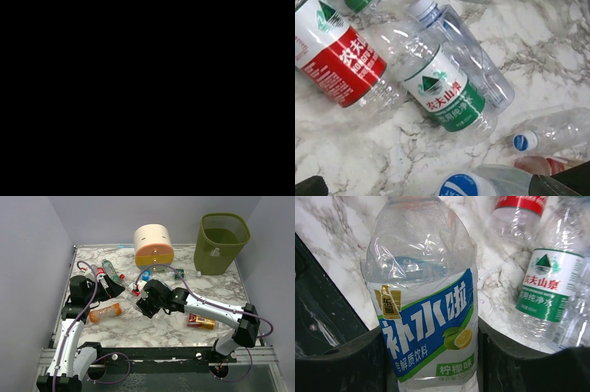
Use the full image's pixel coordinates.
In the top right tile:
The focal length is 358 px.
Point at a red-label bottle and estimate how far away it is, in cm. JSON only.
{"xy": [330, 49], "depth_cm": 30.8}
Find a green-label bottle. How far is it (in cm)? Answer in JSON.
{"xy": [444, 93], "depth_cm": 40.1}
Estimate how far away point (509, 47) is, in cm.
58.6
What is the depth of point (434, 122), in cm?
46.0
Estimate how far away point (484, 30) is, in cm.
54.9
